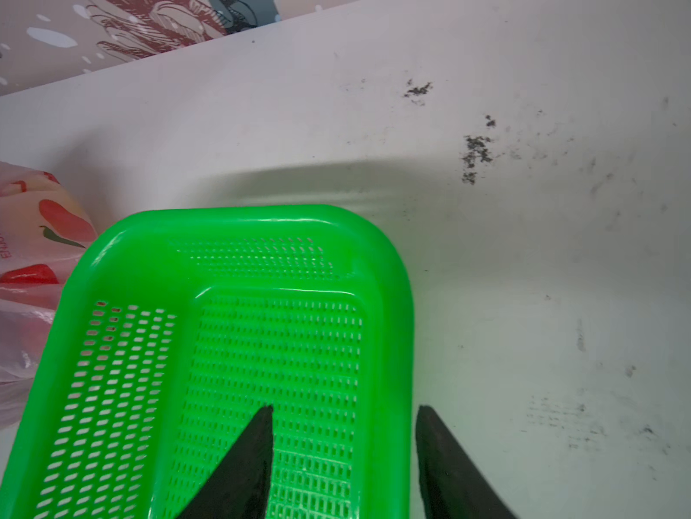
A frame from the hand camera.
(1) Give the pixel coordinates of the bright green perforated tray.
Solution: <394, 292>
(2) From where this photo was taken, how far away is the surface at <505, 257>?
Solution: 9.5 inches
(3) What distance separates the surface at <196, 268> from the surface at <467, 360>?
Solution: 9.9 inches
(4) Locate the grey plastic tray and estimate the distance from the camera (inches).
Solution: grey plastic tray not found
